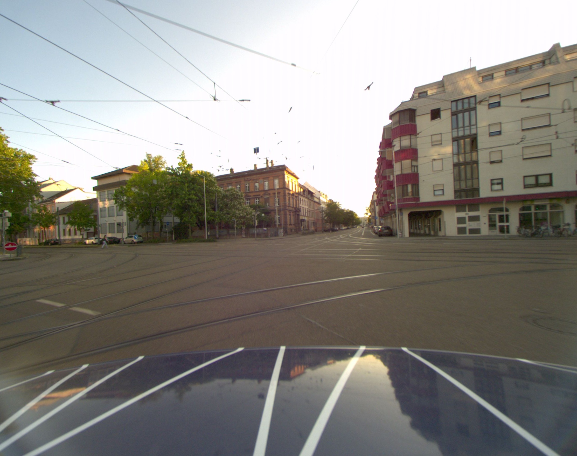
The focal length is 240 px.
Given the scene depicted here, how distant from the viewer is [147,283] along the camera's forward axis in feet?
25.3

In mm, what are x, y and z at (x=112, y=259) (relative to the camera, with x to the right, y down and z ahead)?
(-12128, 2159, 15879)

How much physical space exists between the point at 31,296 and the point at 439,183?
3154 cm

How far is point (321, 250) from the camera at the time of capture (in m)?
16.6

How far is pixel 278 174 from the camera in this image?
55590 mm

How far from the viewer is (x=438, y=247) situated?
49.5 ft

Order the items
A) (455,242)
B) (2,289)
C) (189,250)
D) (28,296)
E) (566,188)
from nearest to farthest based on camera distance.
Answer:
(28,296), (2,289), (455,242), (189,250), (566,188)

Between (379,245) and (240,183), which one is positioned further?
(240,183)

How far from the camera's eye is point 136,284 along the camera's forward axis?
771cm

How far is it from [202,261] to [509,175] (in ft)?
95.9

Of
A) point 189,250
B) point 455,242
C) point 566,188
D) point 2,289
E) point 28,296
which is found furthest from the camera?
point 566,188

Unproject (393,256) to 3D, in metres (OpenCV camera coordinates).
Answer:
(5.21, 1.43, 11.94)

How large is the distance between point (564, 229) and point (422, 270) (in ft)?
66.2

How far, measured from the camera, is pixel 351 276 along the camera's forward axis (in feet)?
25.8

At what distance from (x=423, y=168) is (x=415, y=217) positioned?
54.4ft

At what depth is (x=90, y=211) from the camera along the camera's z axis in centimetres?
5065

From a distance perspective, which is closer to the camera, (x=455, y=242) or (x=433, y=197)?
(x=455, y=242)

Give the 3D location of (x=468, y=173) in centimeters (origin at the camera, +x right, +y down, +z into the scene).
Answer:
(2029, -619, 2723)

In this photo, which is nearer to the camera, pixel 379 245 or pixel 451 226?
pixel 379 245

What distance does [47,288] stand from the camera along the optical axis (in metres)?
7.62

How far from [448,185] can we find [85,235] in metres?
74.5

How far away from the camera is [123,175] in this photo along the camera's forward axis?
165ft

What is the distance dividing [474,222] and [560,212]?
21.4 ft
